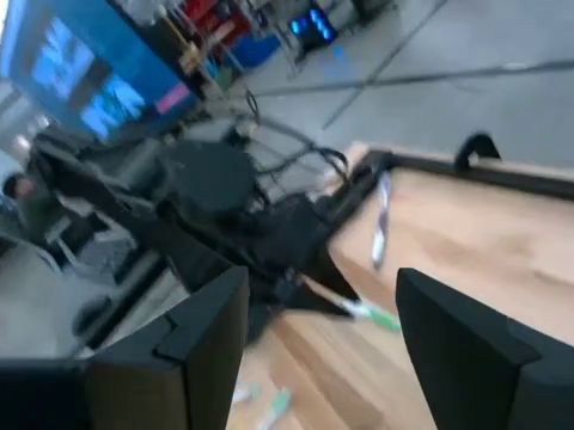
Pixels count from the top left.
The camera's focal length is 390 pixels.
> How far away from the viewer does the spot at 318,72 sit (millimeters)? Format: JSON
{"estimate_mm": 4276}
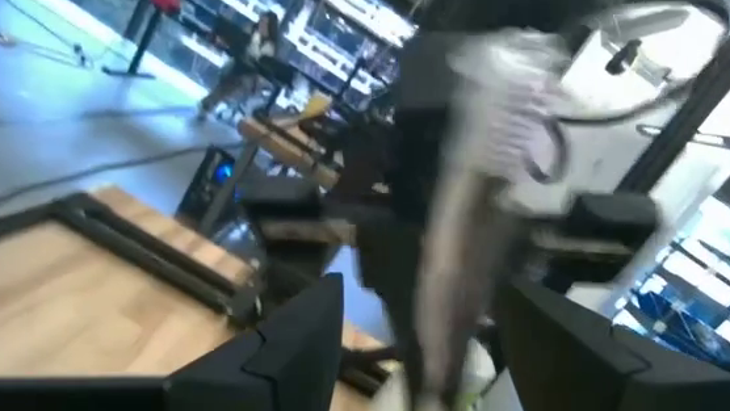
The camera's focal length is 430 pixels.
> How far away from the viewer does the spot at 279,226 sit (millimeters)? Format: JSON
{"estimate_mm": 200}
